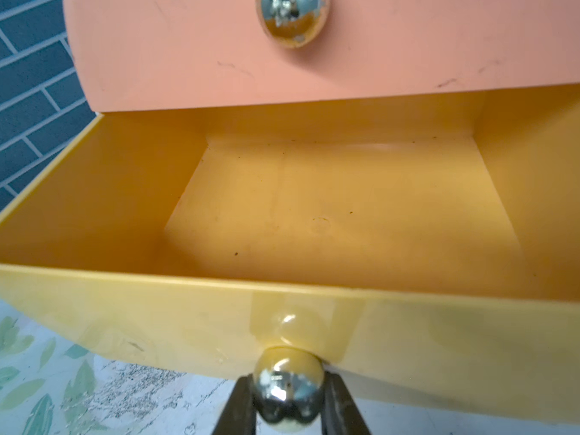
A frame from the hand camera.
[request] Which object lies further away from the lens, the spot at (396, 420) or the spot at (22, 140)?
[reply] The spot at (22, 140).
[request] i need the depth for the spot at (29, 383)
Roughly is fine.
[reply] About 244 mm.
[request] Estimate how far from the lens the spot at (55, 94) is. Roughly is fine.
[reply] About 442 mm.
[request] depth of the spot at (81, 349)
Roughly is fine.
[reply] About 257 mm.
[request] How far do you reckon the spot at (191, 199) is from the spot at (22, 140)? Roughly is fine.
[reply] About 411 mm.
